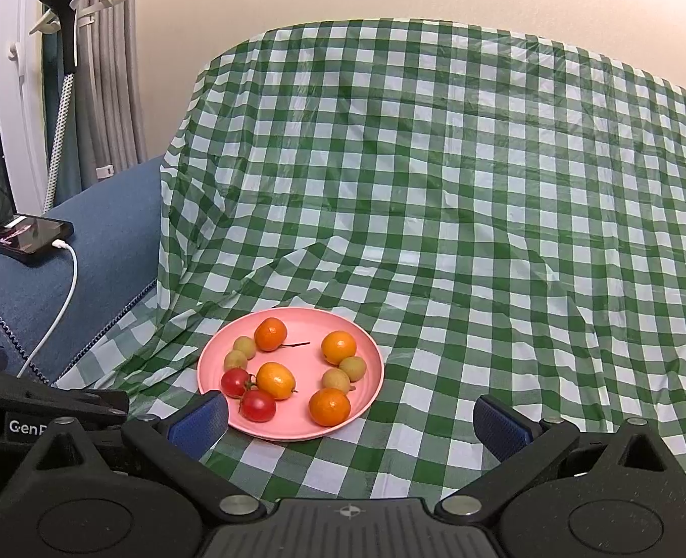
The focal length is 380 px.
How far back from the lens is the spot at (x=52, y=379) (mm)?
303mm.
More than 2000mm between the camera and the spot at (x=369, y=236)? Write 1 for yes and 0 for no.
0
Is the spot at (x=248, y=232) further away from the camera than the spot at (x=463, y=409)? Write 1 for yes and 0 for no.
1
